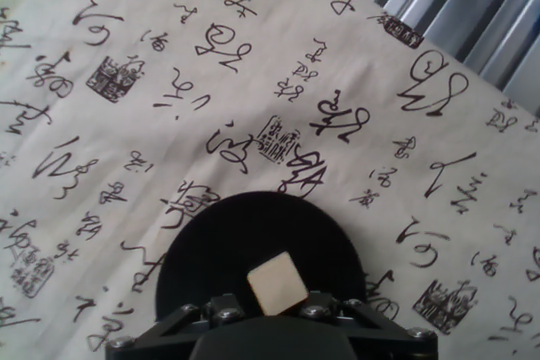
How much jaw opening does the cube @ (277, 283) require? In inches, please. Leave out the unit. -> 1.2
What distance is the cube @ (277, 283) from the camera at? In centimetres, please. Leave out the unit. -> 29.0
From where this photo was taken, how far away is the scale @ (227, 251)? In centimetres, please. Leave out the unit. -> 32.0
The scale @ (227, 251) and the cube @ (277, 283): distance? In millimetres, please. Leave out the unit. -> 49
